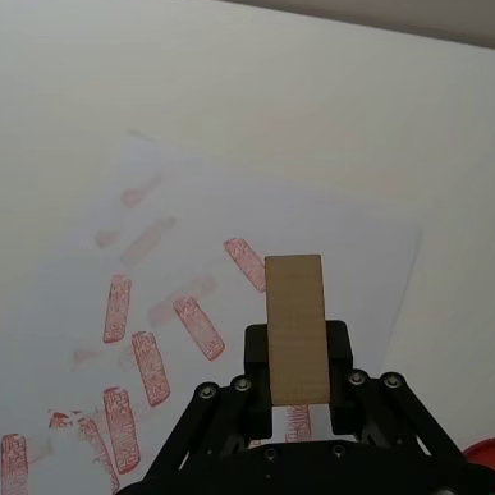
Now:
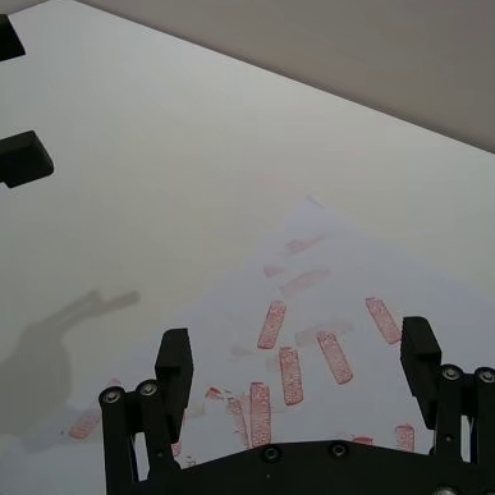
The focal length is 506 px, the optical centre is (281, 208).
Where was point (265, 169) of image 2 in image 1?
[75, 106]
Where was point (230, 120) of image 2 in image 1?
[20, 51]
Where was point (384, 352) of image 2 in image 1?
[256, 303]
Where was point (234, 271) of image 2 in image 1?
[58, 252]
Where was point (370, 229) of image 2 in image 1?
[215, 153]
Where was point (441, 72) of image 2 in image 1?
out of view
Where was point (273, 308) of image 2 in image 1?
[114, 287]
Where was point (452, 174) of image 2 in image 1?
[300, 59]
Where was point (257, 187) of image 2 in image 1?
[69, 132]
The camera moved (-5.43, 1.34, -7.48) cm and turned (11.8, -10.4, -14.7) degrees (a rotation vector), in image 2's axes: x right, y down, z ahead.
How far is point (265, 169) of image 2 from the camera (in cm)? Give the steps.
In image 1: (75, 106)
Lens distortion: small
Without the rotation = (75, 106) rotated by (-11.8, 10.4, 14.7) degrees = (196, 179)
Parallax in x = 196 - 265 = -69 px
Pixels from centre = 196 - 281 = -85 px
Depth = (focal length * move right - pixels from centre * move ahead) / parallax = (506 * (-5.43) - (-85) * (-7.48)) / (-69) = (-2747.58 - 635.8) / (-69) = -3383.38 / (-69) = 49.0 cm
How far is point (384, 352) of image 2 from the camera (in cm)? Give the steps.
In image 1: (256, 303)
Lens distortion: small
Without the rotation = (256, 303) rotated by (-11.8, 10.4, 14.7) degrees = (310, 418)
Parallax in x = 310 - 384 = -74 px
Pixels from centre = 310 - 281 = 29 px
Depth = (focal length * move right - pixels from centre * move ahead) / parallax = (506 * (-5.43) - 29 * (-7.48)) / (-74) = (-2747.58 - (-216.92)) / (-74) = -2530.66 / (-74) = 34.2 cm
